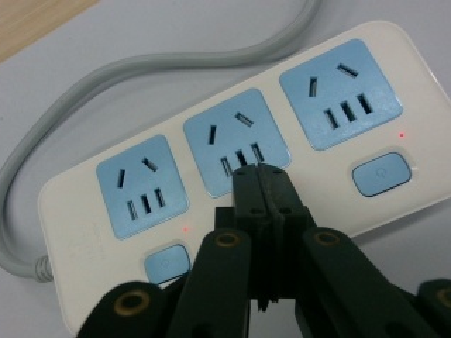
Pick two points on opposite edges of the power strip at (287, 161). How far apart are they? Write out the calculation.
Actual span ≈ 16.3 cm
Endpoints: (51, 262), (444, 94)
Span in the image = √((444 − 51)² + (262 − 94)²) = 427 px
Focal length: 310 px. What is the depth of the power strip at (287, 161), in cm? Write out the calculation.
Depth = focal length × actual span ÷ span in the image = 310 × 16.3 ÷ 427 = 11.8 cm
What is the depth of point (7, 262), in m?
0.15
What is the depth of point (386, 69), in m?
0.11
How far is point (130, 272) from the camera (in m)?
0.12
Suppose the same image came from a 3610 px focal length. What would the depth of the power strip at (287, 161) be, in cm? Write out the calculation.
Depth = focal length × actual span ÷ span in the image = 3610 × 16.3 ÷ 427 = 137.8 cm
